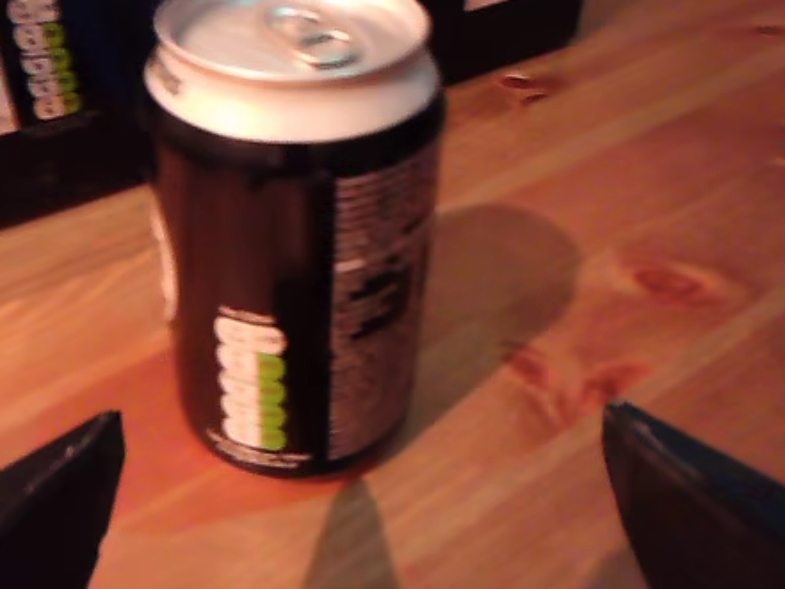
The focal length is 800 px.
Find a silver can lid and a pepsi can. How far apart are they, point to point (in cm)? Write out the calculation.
Silver can lid: pixel (291, 27), depth ≈ 15.9 cm
Pepsi can: pixel (294, 120), depth ≈ 14.5 cm
Difference in the image plane ≈ 2.1 cm
Depth difference = 15.9 - 14.5 = 1.4 cm
Total distance = √(difference in the image plane² + depth difference²) = √(2.1² + 1.4²) = 2.5 cm
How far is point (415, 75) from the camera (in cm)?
15.6
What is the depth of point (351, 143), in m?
0.148
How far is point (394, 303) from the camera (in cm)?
17.8
